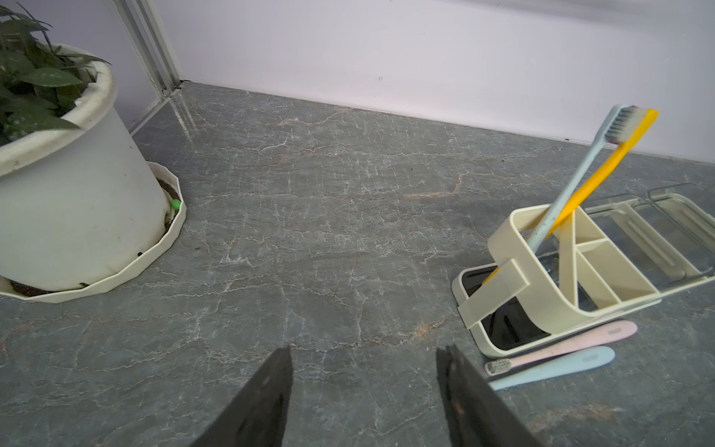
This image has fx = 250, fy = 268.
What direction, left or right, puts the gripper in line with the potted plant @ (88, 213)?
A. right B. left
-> B
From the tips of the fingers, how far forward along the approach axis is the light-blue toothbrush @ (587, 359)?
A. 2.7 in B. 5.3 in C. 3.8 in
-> C
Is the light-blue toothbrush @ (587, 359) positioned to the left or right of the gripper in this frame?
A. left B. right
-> B
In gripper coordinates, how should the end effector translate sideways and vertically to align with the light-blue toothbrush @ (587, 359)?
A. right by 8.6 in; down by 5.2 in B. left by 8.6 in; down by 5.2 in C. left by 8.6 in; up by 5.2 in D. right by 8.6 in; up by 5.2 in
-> A
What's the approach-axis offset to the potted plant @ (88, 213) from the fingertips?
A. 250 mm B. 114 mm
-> B
